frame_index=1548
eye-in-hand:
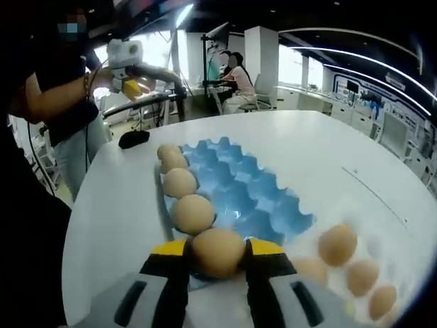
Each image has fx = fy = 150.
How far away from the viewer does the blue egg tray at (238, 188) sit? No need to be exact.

0.18 meters.

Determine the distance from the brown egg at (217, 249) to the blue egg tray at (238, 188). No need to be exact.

0.10 meters.

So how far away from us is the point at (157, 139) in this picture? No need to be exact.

0.39 meters.

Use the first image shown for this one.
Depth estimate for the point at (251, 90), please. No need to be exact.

1.97 meters.

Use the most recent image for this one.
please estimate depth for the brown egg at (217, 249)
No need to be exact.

0.08 meters.

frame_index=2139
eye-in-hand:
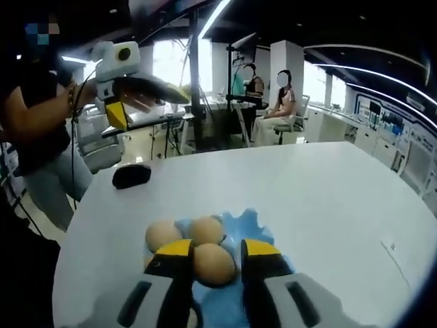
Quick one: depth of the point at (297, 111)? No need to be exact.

1.74 meters.

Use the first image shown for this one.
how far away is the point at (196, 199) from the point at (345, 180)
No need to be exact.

0.29 meters.

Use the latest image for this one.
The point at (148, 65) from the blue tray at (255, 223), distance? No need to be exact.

4.48 meters.

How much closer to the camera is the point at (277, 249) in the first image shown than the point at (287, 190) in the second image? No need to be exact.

0.20 meters.

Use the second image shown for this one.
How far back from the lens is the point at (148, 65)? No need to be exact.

3.09 meters.

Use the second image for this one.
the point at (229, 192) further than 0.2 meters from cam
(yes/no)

Yes.

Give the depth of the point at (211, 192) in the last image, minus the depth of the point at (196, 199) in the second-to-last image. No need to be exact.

0.14 meters.

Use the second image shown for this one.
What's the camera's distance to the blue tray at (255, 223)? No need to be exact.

0.18 meters.

